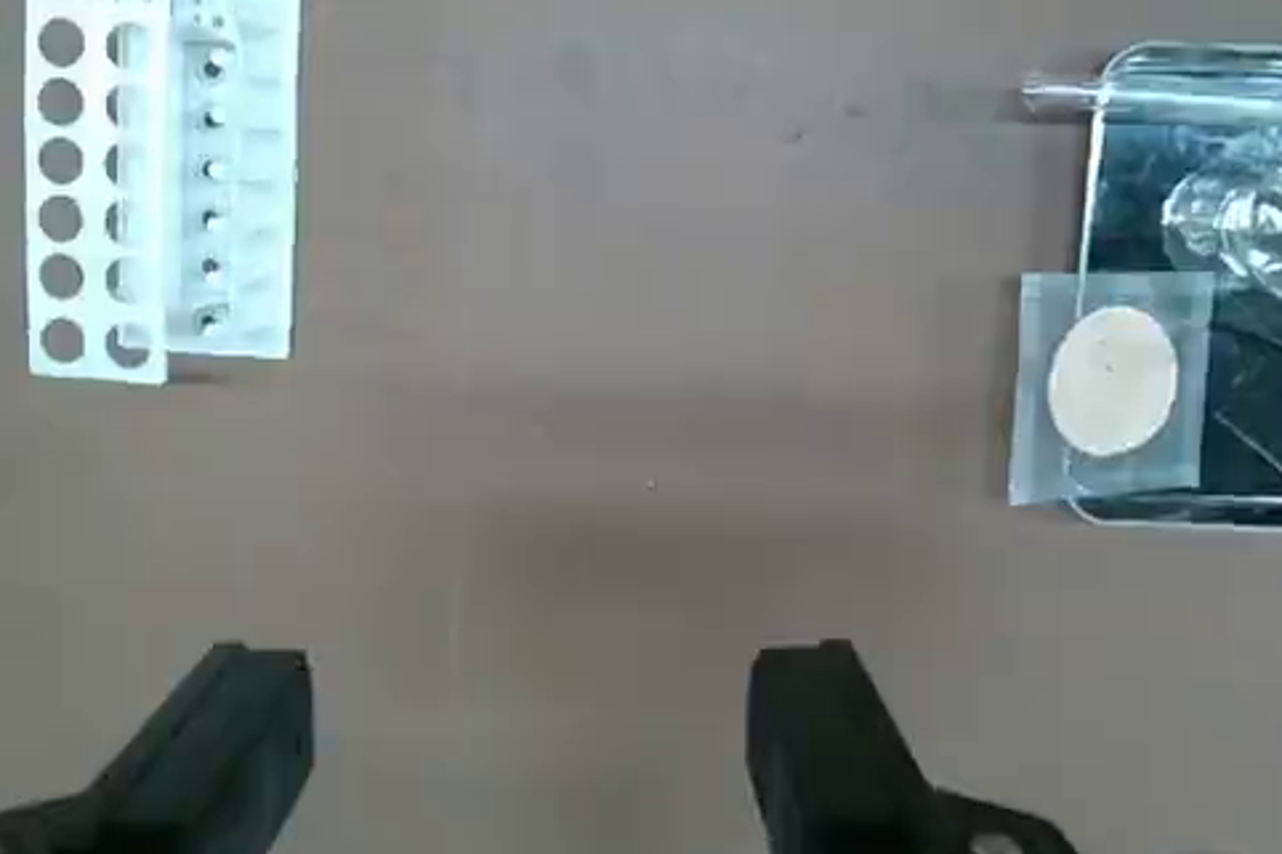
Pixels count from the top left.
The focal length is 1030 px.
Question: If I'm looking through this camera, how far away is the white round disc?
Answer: 0.560 meters

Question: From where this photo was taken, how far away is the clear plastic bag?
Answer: 0.559 meters

